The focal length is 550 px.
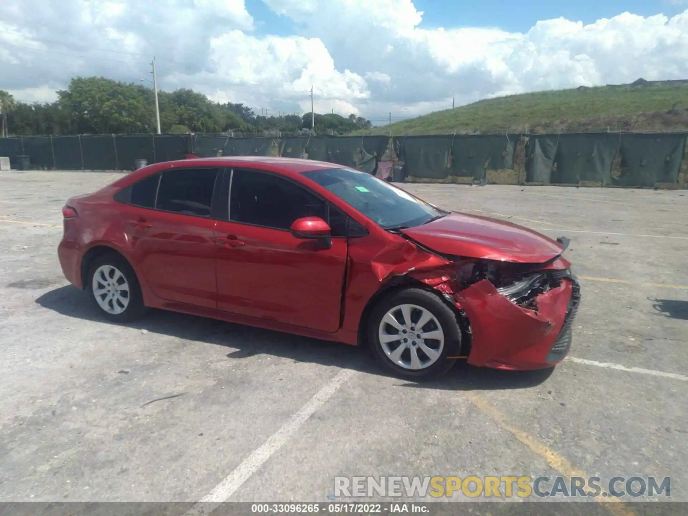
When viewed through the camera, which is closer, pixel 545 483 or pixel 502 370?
pixel 545 483

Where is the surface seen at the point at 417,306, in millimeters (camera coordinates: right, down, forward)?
(532, 353, 3977)

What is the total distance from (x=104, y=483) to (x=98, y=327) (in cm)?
260

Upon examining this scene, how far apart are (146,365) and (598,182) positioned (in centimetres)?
2059

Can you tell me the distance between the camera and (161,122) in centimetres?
7256

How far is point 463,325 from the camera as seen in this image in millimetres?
3918

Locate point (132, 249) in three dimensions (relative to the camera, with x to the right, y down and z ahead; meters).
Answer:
(-1.96, -0.08, 5.09)

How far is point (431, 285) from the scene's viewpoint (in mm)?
3938

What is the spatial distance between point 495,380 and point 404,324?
816mm

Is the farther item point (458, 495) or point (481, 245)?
point (481, 245)

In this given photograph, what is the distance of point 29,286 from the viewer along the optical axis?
664 cm

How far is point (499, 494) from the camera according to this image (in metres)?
2.88

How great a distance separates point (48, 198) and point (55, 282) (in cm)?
1111

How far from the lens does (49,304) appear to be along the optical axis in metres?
6.00

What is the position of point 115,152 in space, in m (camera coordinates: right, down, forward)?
(-12.29, -5.68, 29.62)

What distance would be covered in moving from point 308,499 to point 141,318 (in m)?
3.24

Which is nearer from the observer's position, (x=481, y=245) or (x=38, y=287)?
(x=481, y=245)

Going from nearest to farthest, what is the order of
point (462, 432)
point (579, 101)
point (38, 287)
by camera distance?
point (462, 432)
point (38, 287)
point (579, 101)

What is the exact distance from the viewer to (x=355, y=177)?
5148 mm

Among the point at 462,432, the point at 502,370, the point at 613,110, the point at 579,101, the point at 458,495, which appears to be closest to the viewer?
the point at 458,495

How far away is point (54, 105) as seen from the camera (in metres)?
69.2

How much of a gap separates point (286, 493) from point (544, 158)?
21.2m

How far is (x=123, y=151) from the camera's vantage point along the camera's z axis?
2938 centimetres
